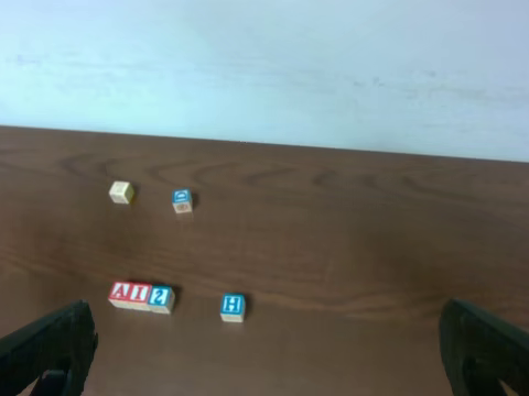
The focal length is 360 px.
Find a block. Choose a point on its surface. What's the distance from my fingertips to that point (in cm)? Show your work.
Where the fingertips would meet: pixel (260, 327), depth ≈ 9.5 cm
Block: pixel (234, 300), depth ≈ 51.6 cm
Forward = object depth − fingertip depth = 51.6 − 9.5 = 42.1 cm
Right of the fingertips ≈ -3.9 cm
Down from the fingertips ≈ 11.6 cm
Distance = √(forward² + right² + down²) = √(42.1² + (-3.9)² + 11.6²) = 43.8 cm
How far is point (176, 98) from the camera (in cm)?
73.7
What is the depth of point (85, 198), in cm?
68.8
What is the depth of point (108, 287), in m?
0.570
